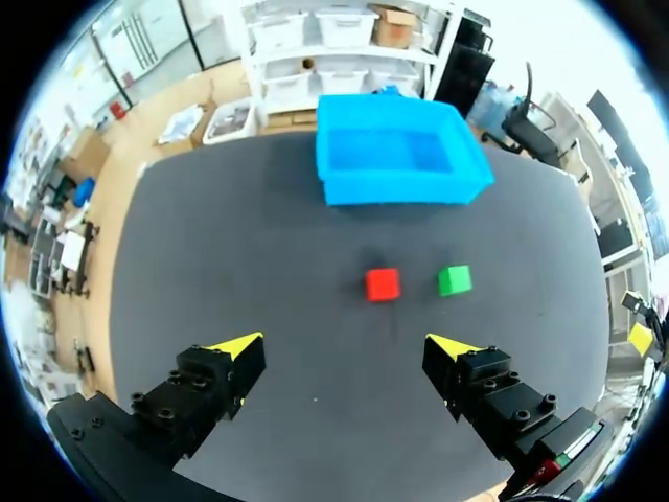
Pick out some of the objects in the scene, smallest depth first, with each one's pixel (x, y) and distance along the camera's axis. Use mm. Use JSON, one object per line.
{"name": "red cube", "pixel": [382, 284], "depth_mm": 231}
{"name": "green cube", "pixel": [452, 280], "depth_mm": 235}
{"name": "blue plastic bin", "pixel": [371, 149], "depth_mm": 319}
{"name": "white plastic bin", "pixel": [285, 81], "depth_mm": 978}
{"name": "white plastic bin", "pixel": [338, 74], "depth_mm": 982}
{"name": "cardboard box", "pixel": [193, 141], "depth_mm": 1004}
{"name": "white plastic bin", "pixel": [400, 73], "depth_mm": 1041}
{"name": "white plastic bin", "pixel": [234, 120], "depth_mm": 1137}
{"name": "cardboard box", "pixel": [302, 117], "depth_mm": 1279}
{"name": "cardboard box", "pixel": [284, 119], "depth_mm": 1296}

